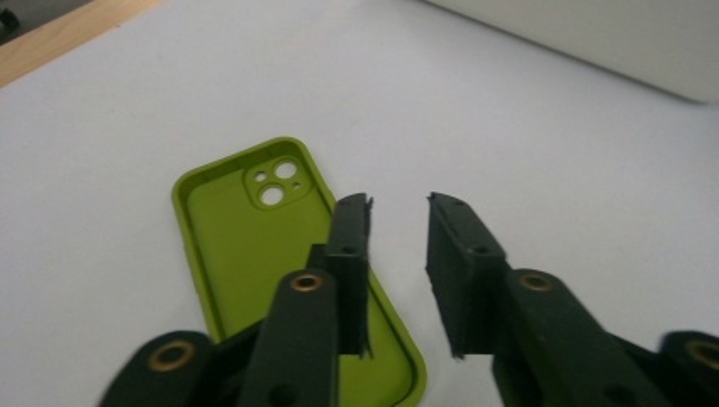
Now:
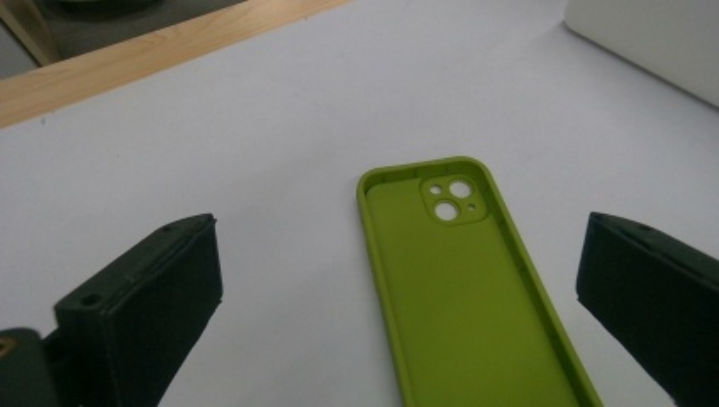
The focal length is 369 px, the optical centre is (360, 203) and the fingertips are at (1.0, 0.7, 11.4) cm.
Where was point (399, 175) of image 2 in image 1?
[220, 171]
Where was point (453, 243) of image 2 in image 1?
[278, 225]
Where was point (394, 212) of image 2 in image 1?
[217, 210]
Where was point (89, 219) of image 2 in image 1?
out of view
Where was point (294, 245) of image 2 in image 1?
[114, 269]
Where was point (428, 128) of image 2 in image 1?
[252, 115]
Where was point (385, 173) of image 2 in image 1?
[204, 172]
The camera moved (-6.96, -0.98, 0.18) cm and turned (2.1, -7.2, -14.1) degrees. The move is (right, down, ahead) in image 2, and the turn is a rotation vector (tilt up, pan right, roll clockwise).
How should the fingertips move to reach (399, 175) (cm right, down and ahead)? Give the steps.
Same point in image 1: (220, 171)
Lens distortion: small
Corrected for the turn = (220, 171) rotated by (-2.1, 7.2, 14.1) degrees = (281, 159)
Parallax in x = 281 - 399 = -118 px
Pixels from centre = 281 - 360 = -79 px
Depth = (focal length × move right - pixels from centre × move ahead) / parallax = (369 × (-6.96) - (-79) × 0.18) / (-118) = (-2568.24 - (-14.22)) / (-118) = -2554.02 / (-118) = 21.6 cm
Right of the camera = (x - centre x) × depth / focal length = (399 - 360) × 21.6 / 369 = 2.3 cm
Down from the camera = (y - centre y) × depth / focal length = (175 - 203) × 21.6 / 369 = -1.6 cm
Offset = (right, down, depth) - fingertips = (2.3, -1.6, 21.6) - (1.0, 0.7, 11.4) = (1.3, -2.3, 10.2) cm
Between the fingers? no
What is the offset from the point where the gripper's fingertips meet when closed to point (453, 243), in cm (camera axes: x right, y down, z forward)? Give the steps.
Same point in image 1: (278, 225)
Lens distortion: small
Corrected for the turn = (278, 225) rotated by (-2.1, 7.2, 14.1) degrees = (321, 223)
Parallax in x = 321 - 453 = -132 px
Pixels from centre = 321 - 360 = -39 px
Depth = (focal length × move right - pixels from centre × move ahead) / parallax = (369 × (-6.96) - (-39) × 0.18) / (-132) = (-2568.24 - (-7.02)) / (-132) = -2561.22 / (-132) = 19.4 cm
Right of the camera = (x - centre x) × depth / focal length = (453 - 360) × 19.4 / 369 = 4.9 cm
Down from the camera = (y - centre y) × depth / focal length = (243 - 203) × 19.4 / 369 = 2.1 cm
Offset = (right, down, depth) - fingertips = (4.9, 2.1, 19.4) - (1.0, 0.7, 11.4) = (3.9, 1.4, 8.0) cm
Between the fingers? no
